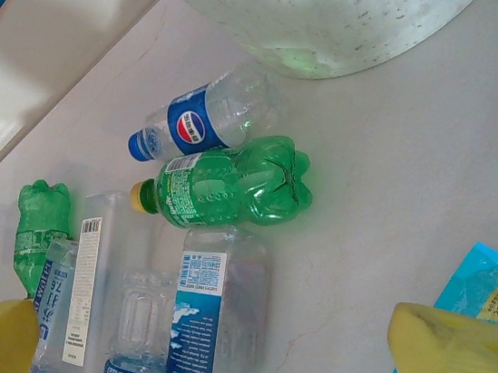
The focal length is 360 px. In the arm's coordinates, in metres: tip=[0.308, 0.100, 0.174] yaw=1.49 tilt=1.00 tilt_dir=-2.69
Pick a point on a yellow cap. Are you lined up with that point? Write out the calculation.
Yellow cap: pixel (137, 197)
Going straight down, the gripper lands at: (380, 321)
Gap right in the picture ~ -0.176 m
Gap up in the picture ~ 0.103 m
Picture right, in the arm's axes = (cos(yaw), sin(yaw)) = (cos(1.49), sin(1.49)) = (0.081, 0.997)
Picture up, in the arm's axes = (-sin(yaw), cos(yaw)) = (-0.997, 0.081)
Move = gap right * picture right + gap up * picture up = -0.176 * (0.081, 0.997) + 0.103 * (-0.997, 0.081) = (-0.117, -0.167) m
Goal = tip + move = (0.308, 0.100) + (-0.117, -0.167) = (0.191, -0.067) m
Length of the move = sqrt((-0.117)**2 + (-0.167)**2) = 0.204 m
Lined up (within 0.02 m)? 0.204 >= 0.02, so no
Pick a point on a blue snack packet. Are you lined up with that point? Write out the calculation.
Blue snack packet: pixel (473, 288)
Going straight down, the gripper lands at: (380, 321)
Gap right in the picture ~ 0.051 m
Gap up in the picture ~ 0.016 m
Picture right, in the arm's axes = (cos(yaw), sin(yaw)) = (cos(1.49), sin(1.49)) = (0.081, 0.997)
Picture up, in the arm's axes = (-sin(yaw), cos(yaw)) = (-0.997, 0.081)
Move = gap right * picture right + gap up * picture up = 0.051 * (0.081, 0.997) + 0.016 * (-0.997, 0.081) = (-0.012, 0.052) m
Goal = tip + move = (0.308, 0.100) + (-0.012, 0.052) = (0.296, 0.152) m
Length of the move = sqrt((-0.012)**2 + 0.052**2) = 0.053 m
Lined up (within 0.02 m)? 0.053 >= 0.02, so no
